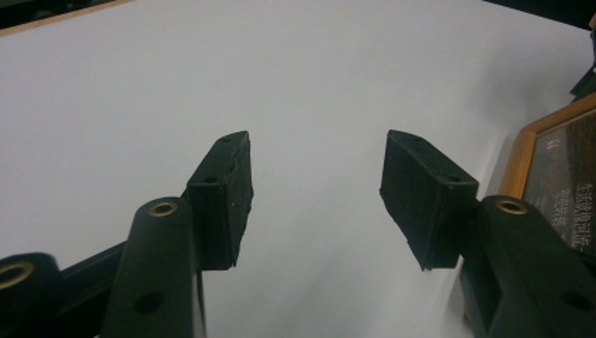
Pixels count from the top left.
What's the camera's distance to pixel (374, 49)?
Pixel (374, 49) sits about 337 mm away.
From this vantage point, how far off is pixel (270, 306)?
Close to 147 mm.
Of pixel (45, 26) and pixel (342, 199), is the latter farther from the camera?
no
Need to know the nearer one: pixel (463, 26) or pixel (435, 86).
Looks like pixel (435, 86).
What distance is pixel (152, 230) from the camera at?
The depth is 68 mm.
